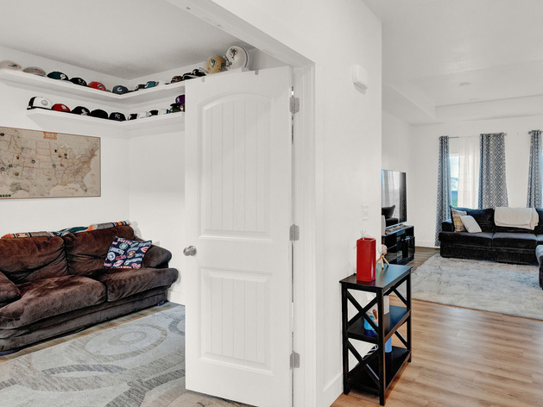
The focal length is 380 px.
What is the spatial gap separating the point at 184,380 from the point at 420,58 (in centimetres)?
375

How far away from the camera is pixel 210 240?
2.45 m

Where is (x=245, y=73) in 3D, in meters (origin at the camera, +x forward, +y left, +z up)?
(2.27, 0.14, 0.79)

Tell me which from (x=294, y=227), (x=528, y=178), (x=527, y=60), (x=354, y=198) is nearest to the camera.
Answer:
(x=294, y=227)

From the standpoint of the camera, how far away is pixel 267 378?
7.35ft

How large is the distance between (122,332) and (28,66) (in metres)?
2.76

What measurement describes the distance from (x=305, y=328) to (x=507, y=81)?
190 inches

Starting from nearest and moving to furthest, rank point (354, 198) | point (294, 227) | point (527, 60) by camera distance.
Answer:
point (294, 227) → point (354, 198) → point (527, 60)

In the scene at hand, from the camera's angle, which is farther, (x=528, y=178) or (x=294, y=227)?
(x=528, y=178)

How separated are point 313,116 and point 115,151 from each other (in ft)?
11.3

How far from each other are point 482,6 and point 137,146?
156 inches

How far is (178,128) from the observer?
431 cm

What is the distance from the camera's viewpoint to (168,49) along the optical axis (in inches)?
145

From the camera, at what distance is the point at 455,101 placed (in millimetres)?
6362

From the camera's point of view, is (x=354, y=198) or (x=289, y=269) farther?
(x=354, y=198)

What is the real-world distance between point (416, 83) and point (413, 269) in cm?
282

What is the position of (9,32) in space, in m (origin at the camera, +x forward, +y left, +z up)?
(3.51, 2.22, 1.48)

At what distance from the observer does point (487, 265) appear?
579 centimetres

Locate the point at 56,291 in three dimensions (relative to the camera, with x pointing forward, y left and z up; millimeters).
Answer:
(3519, 1791, -735)

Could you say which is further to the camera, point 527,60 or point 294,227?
point 527,60

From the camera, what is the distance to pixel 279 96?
215 cm

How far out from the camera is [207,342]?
2476 mm

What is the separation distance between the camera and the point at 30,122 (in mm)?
4078
